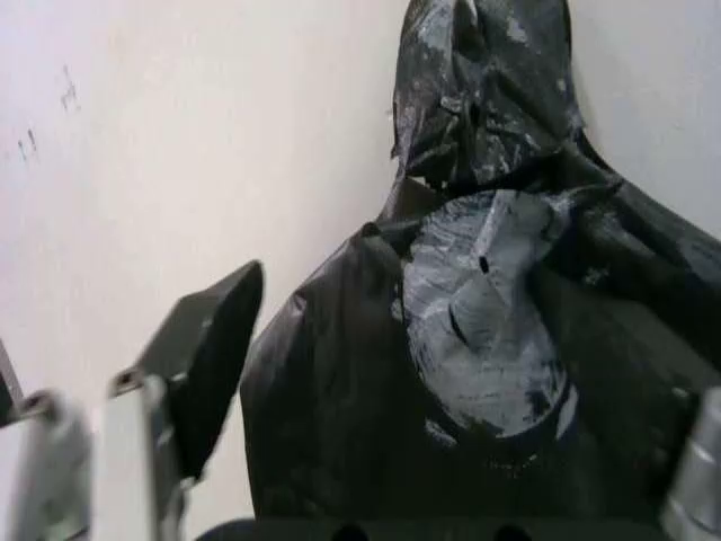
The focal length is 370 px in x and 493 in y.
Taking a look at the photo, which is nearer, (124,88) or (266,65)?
(266,65)

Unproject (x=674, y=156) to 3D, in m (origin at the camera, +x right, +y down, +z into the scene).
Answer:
(0.120, -0.033, 0.138)

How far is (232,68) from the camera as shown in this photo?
229mm

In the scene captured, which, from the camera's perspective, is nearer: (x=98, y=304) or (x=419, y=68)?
(x=419, y=68)

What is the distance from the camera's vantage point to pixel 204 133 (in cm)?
25.4

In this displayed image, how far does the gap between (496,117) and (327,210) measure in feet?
0.381

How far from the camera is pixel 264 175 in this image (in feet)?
0.775

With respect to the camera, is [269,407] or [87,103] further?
[87,103]

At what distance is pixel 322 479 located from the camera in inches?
7.36

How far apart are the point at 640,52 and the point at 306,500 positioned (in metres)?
0.208

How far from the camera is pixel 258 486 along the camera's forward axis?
21.5 centimetres

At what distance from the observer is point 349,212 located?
21.1cm

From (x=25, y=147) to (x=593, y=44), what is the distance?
0.511 metres

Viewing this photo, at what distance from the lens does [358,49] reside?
0.187 meters

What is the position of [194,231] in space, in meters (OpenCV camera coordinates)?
(-0.126, -0.024, 0.284)

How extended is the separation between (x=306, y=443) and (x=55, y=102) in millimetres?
347

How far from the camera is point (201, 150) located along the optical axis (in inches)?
10.21
